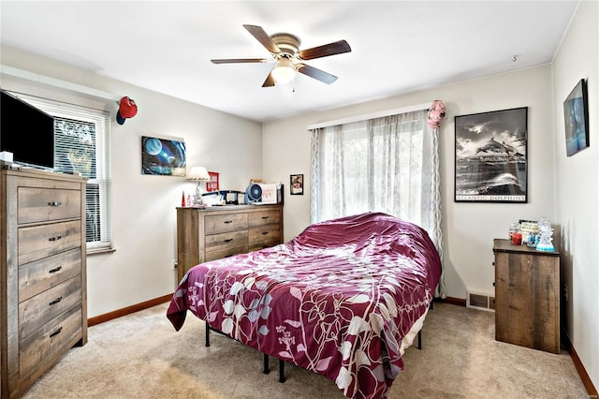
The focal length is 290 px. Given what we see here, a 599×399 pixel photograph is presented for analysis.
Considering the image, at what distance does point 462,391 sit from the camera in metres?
1.85

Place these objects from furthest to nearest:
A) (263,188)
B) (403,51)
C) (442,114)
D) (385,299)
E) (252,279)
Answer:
(263,188)
(442,114)
(403,51)
(252,279)
(385,299)

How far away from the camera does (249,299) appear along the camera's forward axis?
80.7 inches

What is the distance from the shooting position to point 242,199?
4.39 m

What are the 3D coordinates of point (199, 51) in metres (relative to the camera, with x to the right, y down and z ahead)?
(-0.89, -1.32, 2.60)

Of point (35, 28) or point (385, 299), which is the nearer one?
point (385, 299)

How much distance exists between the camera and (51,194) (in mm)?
2162

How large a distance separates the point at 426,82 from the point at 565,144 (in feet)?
4.93

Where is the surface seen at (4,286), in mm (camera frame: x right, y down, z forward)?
(-1773, 520, 1751)

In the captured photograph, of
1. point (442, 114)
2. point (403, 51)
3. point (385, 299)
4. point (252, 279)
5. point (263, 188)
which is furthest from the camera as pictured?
point (263, 188)

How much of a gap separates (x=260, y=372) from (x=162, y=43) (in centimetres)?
273

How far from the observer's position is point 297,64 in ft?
8.56

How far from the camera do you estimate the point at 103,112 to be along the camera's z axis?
3.12m

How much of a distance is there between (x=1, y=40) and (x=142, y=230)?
2070mm

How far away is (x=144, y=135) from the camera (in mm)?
3473

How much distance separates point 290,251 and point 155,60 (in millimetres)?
2328

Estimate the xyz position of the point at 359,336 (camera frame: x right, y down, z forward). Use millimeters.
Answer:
(316, 718, 1526)

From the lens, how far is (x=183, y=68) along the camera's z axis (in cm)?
295

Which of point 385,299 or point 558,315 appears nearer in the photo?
point 385,299

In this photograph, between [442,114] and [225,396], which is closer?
[225,396]

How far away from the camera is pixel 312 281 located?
2.04m

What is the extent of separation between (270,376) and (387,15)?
8.89 ft

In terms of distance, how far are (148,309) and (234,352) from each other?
1.61 m
